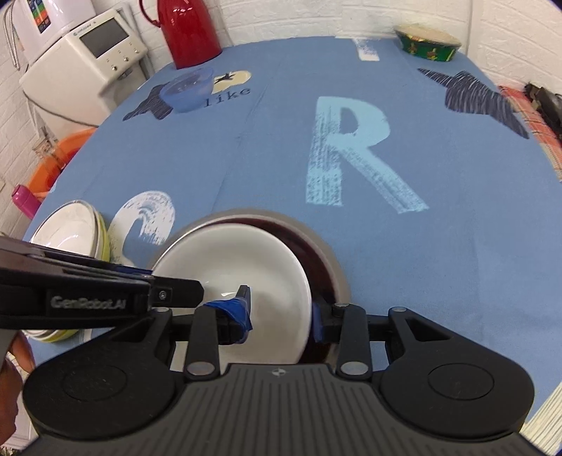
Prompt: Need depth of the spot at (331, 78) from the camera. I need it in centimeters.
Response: 38.0 cm

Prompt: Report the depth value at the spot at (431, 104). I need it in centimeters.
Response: 30.3 cm

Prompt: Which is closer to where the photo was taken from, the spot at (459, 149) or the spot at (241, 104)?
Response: the spot at (459, 149)

